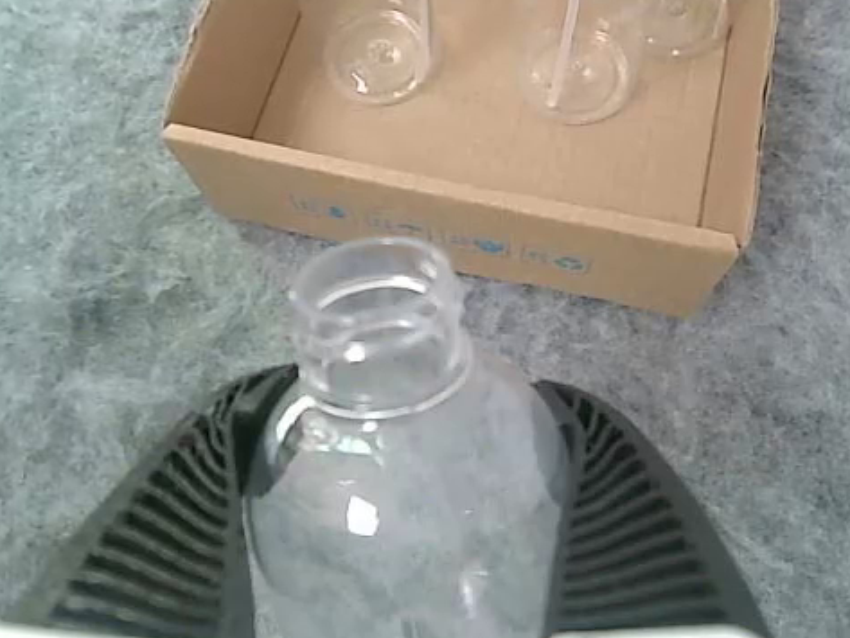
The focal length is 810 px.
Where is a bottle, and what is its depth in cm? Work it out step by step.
Pixel: (408, 469)
Opposite edges: (252, 466), (565, 466)
Apparent size = 565 - 252 = 313 px
Physical size ~ 4.5 cm
Distance = focal length * physical size / apparent size = 810 * 4.5 / 313 = 11.6 cm
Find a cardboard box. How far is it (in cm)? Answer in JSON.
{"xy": [615, 186], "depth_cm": 27.0}
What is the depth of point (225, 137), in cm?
22.5
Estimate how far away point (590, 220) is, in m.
0.206
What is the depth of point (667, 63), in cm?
28.6
